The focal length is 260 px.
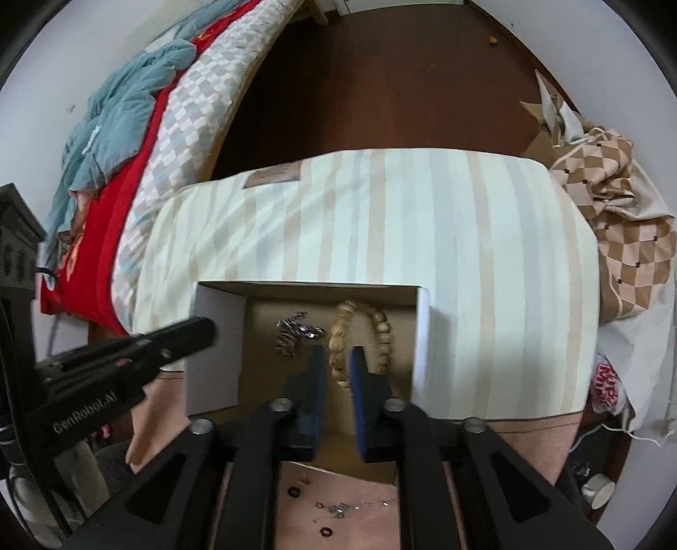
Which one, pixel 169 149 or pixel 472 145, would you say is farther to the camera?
pixel 472 145

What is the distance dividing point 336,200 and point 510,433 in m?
0.265

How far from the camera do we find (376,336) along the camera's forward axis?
0.206 meters

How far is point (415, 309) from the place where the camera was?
0.655 feet

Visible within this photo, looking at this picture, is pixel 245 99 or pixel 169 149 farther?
pixel 245 99

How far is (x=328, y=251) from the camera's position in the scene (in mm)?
239

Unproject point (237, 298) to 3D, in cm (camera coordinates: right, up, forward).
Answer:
(-9.6, -1.0, 23.9)

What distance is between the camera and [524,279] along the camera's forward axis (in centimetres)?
17.3

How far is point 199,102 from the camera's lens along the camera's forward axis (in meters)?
0.415

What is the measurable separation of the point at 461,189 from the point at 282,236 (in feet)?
0.583

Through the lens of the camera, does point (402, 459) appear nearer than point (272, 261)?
Yes

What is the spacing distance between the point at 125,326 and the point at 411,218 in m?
0.471

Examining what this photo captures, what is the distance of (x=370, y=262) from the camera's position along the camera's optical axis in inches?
8.80

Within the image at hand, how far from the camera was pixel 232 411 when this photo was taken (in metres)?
0.219

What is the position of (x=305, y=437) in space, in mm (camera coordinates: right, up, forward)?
(-9, -44, 68)

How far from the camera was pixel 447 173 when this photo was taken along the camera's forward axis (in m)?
0.211

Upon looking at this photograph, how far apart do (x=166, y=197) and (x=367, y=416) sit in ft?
1.589
